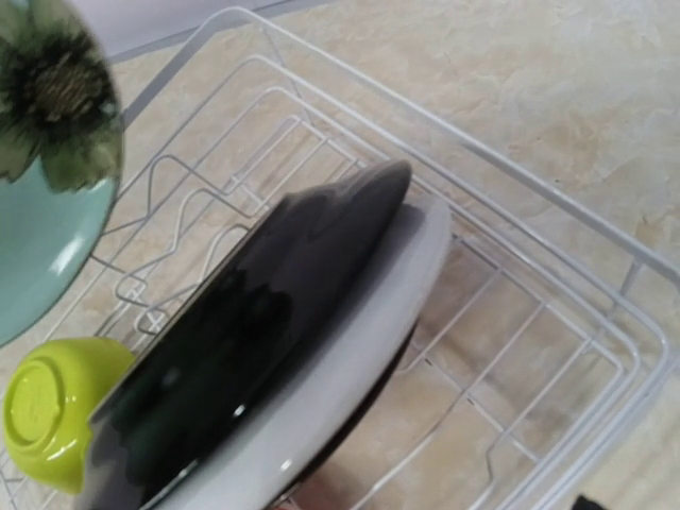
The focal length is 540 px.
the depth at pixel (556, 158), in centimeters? approx. 31.6 cm
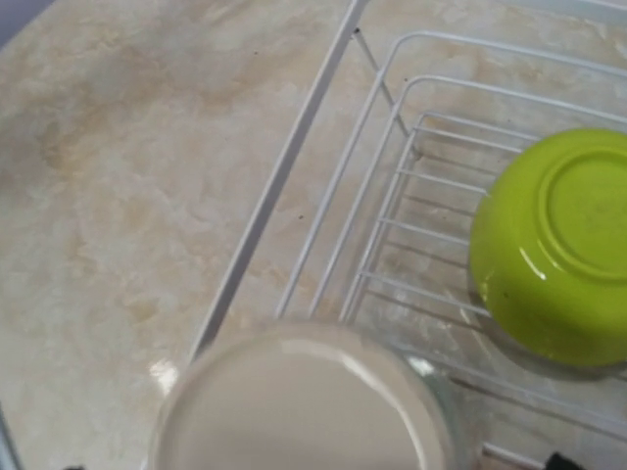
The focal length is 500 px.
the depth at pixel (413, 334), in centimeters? approx. 26.4 cm
